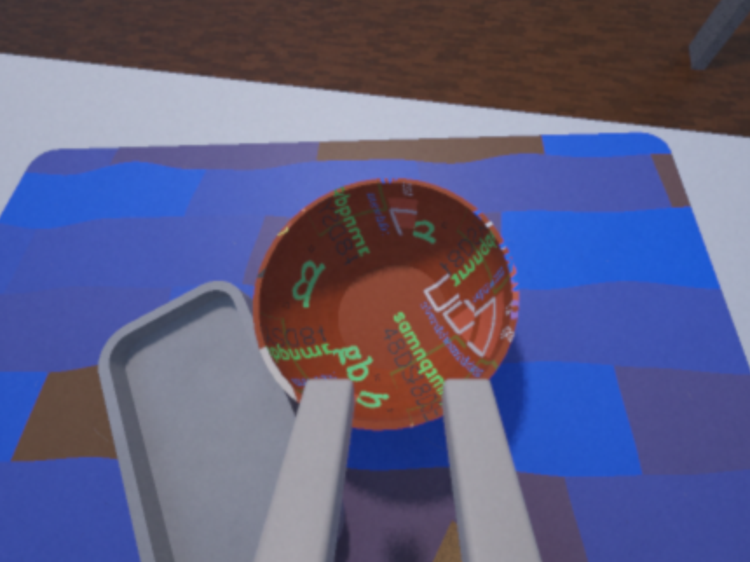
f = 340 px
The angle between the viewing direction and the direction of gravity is 24 degrees.
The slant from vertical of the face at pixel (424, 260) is 49 degrees.
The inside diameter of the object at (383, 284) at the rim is 11.3 centimeters.
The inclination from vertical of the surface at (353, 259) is 46 degrees.
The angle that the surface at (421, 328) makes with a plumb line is 90 degrees.
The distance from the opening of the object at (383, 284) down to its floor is 4.5 centimeters.
